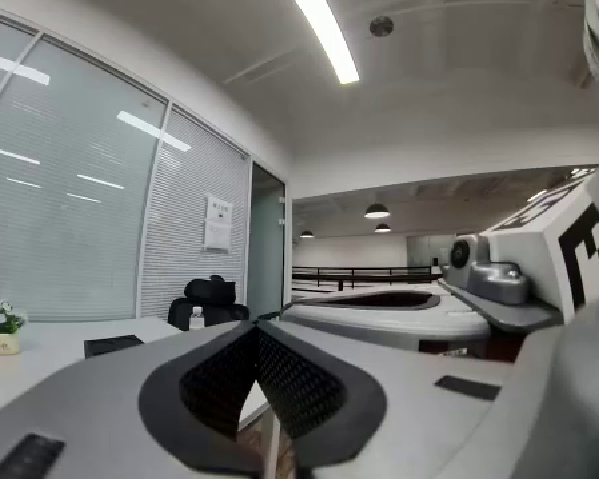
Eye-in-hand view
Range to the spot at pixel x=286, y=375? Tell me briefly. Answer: About 0.09 m.
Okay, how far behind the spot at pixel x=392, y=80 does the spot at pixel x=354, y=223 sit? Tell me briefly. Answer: It's 3.56 m farther away.
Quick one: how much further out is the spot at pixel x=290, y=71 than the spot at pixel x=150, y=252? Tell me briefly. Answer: 0.99 m, approximately.
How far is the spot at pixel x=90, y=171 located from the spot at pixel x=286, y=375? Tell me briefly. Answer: Approximately 1.47 m.
